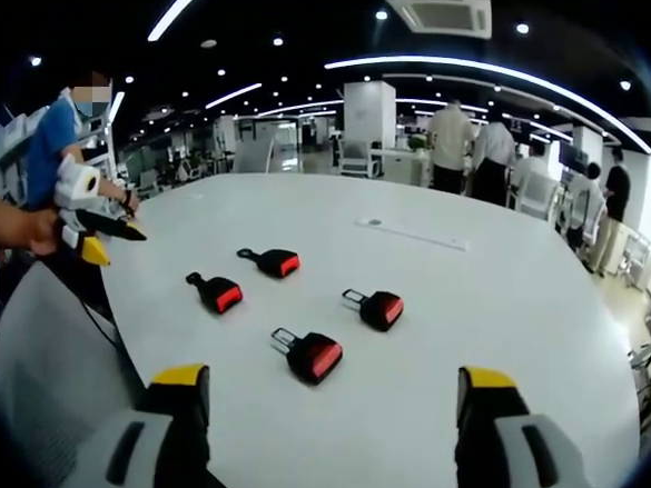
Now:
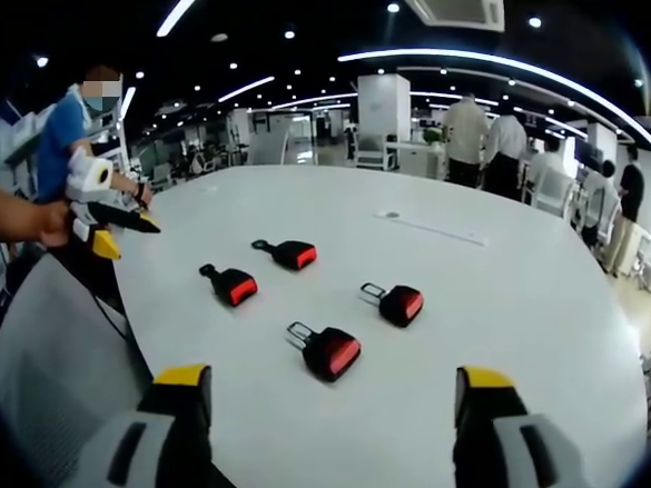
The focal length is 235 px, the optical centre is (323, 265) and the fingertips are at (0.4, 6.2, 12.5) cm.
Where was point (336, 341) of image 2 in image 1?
[318, 346]
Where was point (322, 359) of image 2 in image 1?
[305, 362]
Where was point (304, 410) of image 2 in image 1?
[290, 413]
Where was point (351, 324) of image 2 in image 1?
[332, 329]
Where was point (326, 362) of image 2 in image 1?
[309, 366]
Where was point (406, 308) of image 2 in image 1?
[386, 313]
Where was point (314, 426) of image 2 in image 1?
[300, 428]
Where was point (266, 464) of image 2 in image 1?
[256, 466]
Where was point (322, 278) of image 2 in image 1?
[305, 285]
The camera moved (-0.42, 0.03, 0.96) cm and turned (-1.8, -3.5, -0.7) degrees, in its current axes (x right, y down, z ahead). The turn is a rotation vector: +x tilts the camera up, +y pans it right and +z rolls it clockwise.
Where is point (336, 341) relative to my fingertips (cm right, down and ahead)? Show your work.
In image 1: (318, 346)
Lens distortion: small
Without the rotation = (318, 346) rotated by (1.8, 3.5, 0.7) degrees = (331, 338)
Shift in x = 331 - 336 = -5 px, too small to triangulate
Depth by eye: about 23.1 cm
Right of the camera: about 1.4 cm
Down from the camera: about 7.8 cm
Offset = (right, down, depth) - fingertips = (1.4, 7.8, 23.1) - (0.4, 6.2, 12.5) = (1.0, 1.6, 10.6) cm
Between the fingers? no
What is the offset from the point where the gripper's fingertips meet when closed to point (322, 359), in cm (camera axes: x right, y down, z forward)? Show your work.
In image 1: (305, 362)
Lens distortion: small
Without the rotation = (305, 362) rotated by (1.8, 3.5, 0.7) degrees = (318, 353)
Shift in y = 353 - 359 = -6 px, too small to triangulate
Depth by eye: about 21.7 cm
Right of the camera: about -0.1 cm
Down from the camera: about 9.1 cm
Offset = (right, down, depth) - fingertips = (-0.1, 9.1, 21.7) - (0.4, 6.2, 12.5) = (-0.5, 2.9, 9.2) cm
Between the fingers? no
